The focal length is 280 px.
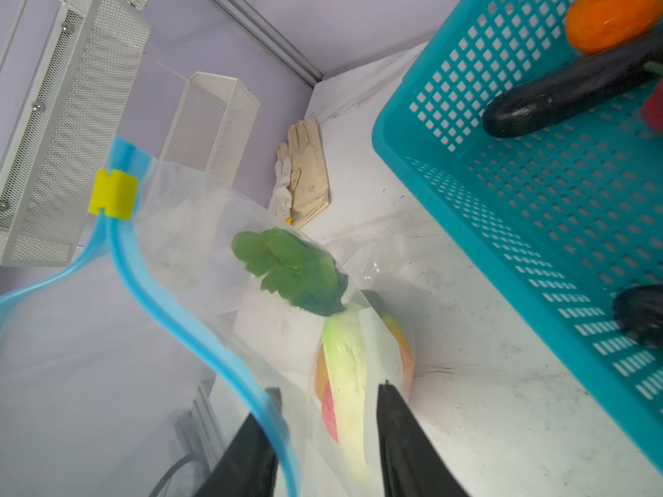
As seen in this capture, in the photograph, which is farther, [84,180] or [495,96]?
[84,180]

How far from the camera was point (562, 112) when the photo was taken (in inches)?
9.53

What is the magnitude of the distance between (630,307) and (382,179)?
0.286 metres

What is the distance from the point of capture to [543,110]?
0.245m

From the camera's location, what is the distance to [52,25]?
1.237 feet

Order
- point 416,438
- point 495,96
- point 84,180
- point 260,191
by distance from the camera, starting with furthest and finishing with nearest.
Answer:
point 260,191
point 84,180
point 495,96
point 416,438

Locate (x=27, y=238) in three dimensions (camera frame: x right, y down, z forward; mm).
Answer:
(-356, -11, 318)

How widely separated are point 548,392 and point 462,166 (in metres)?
0.215

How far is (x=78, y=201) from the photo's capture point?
0.358m

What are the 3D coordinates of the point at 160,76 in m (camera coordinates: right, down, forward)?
(-0.298, -0.283, 0.474)

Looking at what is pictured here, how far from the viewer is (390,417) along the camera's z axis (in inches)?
3.08

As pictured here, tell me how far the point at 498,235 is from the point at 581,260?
0.236 ft

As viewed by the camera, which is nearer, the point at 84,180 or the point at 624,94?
the point at 624,94

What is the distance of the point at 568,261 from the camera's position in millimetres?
233

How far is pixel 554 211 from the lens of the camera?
248 mm

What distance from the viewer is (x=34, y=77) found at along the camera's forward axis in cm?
37.8

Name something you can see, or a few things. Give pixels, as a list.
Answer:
- strip (135, 276)

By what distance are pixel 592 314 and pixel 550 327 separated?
0.202ft
